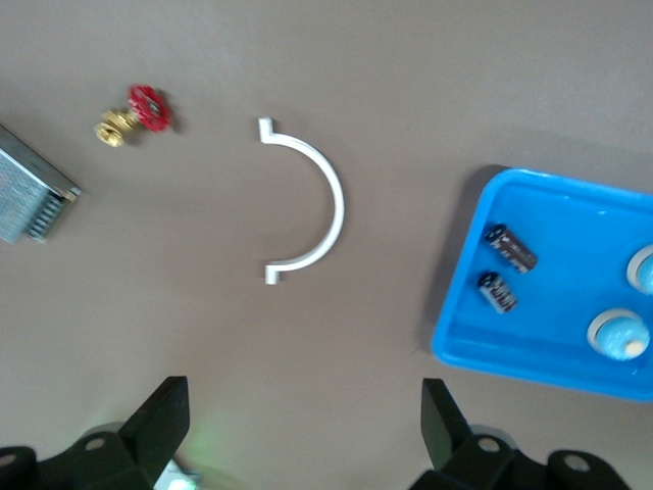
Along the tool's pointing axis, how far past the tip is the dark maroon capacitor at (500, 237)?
296 mm forward.
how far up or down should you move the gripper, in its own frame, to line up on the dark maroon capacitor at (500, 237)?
It's 50 mm up in the gripper's frame.
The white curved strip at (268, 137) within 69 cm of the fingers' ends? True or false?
True
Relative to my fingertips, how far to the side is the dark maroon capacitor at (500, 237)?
From here, 207 mm right.
